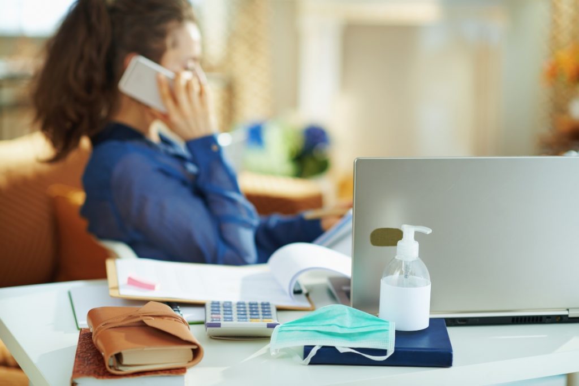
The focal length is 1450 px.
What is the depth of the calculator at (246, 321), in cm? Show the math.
Endpoints: (204, 322), (279, 322)
True span ≈ 10.9 cm
Span in pixels = 279 - 204 = 75 px
Depth = focal length * true span / span in pixels = 1450 * 10.9 / 75 = 210.7 cm
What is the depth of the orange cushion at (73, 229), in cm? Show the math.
Endpoints: (76, 188), (82, 280)
True span ≈ 24.2 cm
Span in pixels = sqrt((82 - 76)^2 + (280 - 188)^2) = 92 px
Depth = focal length * true span / span in pixels = 1450 * 24.2 / 92 = 381.4 cm
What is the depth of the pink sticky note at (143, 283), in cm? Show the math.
Endpoints: (126, 280), (156, 288)
True span ≈ 4.8 cm
Span in pixels = sqrt((156 - 126)^2 + (288 - 280)^2) = 31 px
Depth = focal length * true span / span in pixels = 1450 * 4.8 / 31 = 224.5 cm
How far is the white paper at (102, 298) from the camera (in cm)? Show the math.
Endpoints: (73, 312), (203, 306)
True span ≈ 20.3 cm
Span in pixels = sqrt((203 - 73)^2 + (312 - 306)^2) = 130 px
Depth = focal length * true span / span in pixels = 1450 * 20.3 / 130 = 226.4 cm
